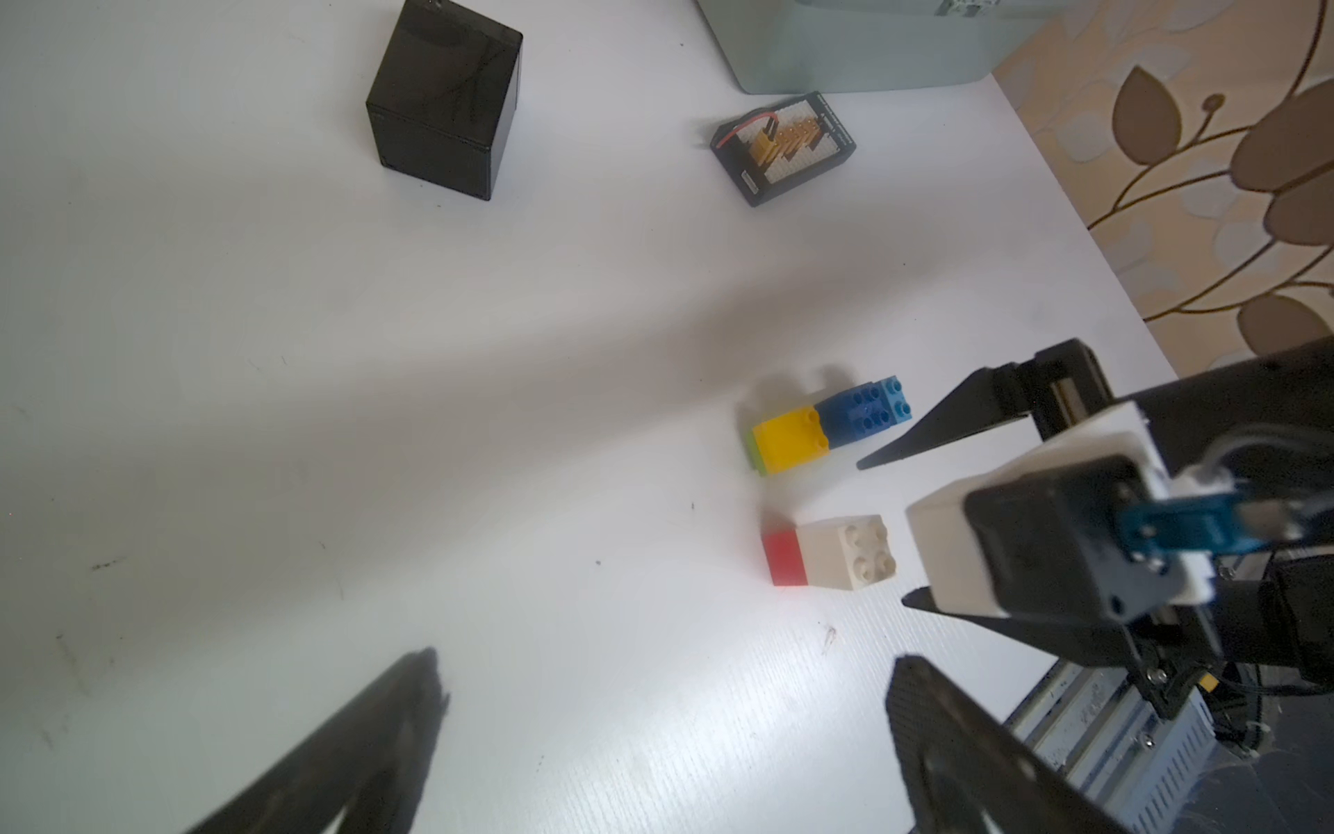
Do you know how wide the yellow brick located at column 789, row 438 is, in mm?
42

I'd like the distance from the camera to the blue square brick located at column 863, row 409. (Unit: mm)
303

From this vantage point, how far off is the yellow brick located at column 789, row 438, in mm?
305

